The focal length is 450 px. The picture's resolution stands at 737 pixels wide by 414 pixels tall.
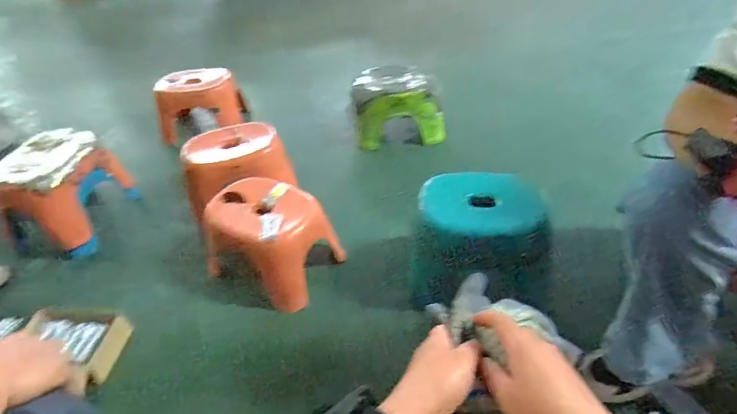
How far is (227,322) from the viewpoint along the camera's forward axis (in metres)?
1.070

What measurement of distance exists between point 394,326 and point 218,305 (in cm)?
42.9

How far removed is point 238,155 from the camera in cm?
119.4

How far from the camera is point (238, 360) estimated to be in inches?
41.14

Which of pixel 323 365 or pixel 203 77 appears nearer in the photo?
pixel 323 365

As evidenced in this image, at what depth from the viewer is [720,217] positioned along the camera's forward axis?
56.5 cm

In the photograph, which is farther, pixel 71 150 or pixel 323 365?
pixel 71 150

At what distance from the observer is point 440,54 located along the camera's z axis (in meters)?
2.448

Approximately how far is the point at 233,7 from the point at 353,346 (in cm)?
209.4

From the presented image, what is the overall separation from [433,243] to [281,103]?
6.396ft

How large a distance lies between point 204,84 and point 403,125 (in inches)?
28.61

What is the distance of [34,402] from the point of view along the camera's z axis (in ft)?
1.294

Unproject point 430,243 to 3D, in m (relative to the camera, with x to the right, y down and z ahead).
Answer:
(0.137, 0.082, 0.990)

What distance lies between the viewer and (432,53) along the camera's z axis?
8.196ft

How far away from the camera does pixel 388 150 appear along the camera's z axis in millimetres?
1536

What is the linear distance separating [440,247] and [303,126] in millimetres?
1906

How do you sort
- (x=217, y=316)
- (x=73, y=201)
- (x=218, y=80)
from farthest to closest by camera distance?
(x=218, y=80), (x=73, y=201), (x=217, y=316)

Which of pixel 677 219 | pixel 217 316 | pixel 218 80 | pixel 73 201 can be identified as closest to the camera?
pixel 677 219

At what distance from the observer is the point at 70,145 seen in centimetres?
120.7

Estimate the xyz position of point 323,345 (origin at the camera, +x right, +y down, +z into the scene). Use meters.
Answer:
(-0.111, 0.339, 1.091)

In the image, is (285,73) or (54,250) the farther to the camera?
(285,73)

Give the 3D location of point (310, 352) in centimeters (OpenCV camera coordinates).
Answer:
(-14.2, 35.4, 108.4)

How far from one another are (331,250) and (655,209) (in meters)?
0.666
